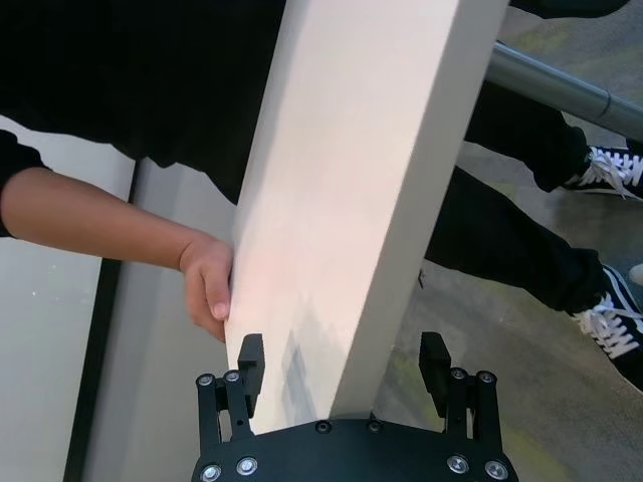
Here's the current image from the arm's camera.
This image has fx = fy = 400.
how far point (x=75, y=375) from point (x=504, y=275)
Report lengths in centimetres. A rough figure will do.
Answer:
127
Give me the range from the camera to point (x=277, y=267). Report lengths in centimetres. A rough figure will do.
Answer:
24
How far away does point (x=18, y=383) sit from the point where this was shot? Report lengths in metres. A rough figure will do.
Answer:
1.18
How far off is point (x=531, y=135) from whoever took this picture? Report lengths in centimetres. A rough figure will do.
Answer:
72
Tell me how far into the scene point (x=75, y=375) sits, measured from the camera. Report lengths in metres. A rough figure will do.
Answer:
1.23
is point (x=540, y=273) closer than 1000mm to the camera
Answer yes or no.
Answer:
yes
